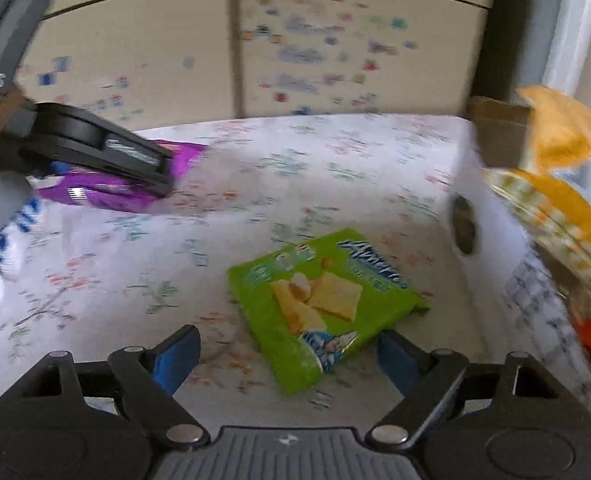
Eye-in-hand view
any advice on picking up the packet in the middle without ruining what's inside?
grip it gently, don't crush it

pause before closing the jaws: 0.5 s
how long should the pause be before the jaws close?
0.5 s

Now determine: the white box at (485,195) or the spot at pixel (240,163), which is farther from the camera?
spot at pixel (240,163)

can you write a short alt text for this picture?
a robot gripper reaches toward a snack packet on a floral tablecloth.

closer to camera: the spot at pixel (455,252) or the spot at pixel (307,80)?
spot at pixel (455,252)

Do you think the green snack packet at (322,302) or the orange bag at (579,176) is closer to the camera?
orange bag

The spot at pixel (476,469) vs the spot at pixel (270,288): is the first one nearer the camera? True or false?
true

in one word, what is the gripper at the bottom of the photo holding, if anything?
nothing

